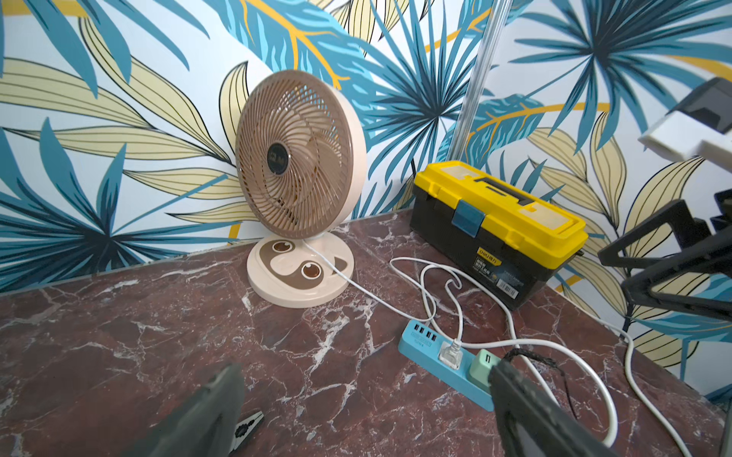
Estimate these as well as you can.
Query: Lateral shift needed to align the end effector with the light-blue power strip? In mm, please. Count right as positive.
Result: +89
Query: Please find the distance between the desk fan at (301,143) and the gripper's fingertips. In mm, please.
Result: 324
Query: camera to the light-blue power strip distance pls
In mm, please.
Result: 413
